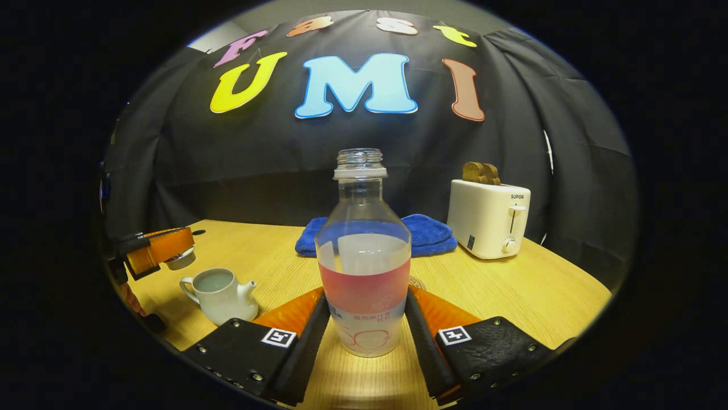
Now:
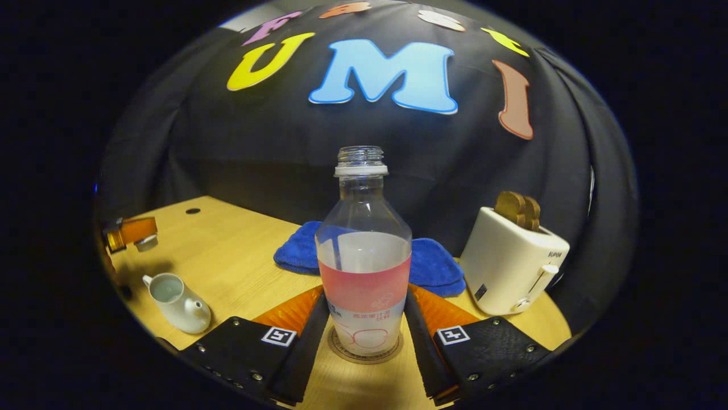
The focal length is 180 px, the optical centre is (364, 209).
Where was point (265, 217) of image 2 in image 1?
[270, 224]
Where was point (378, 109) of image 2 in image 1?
[355, 116]
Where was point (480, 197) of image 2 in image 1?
[450, 172]
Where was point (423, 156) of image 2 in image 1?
[397, 149]
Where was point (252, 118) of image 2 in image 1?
[243, 137]
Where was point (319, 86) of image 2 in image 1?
[302, 103]
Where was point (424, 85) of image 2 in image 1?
[388, 92]
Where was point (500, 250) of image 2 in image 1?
[475, 206]
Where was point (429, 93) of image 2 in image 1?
[393, 98]
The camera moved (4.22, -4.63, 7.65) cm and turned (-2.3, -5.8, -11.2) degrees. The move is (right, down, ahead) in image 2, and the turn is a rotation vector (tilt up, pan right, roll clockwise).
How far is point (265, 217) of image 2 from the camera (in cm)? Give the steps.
Same point in image 1: (270, 224)
Lens distortion: too large to triangulate
Depth by eye ≈ 47.8 cm
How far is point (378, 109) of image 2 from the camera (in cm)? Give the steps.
Same point in image 1: (355, 116)
Lens distortion: too large to triangulate
Depth by eye ≈ 35.1 cm
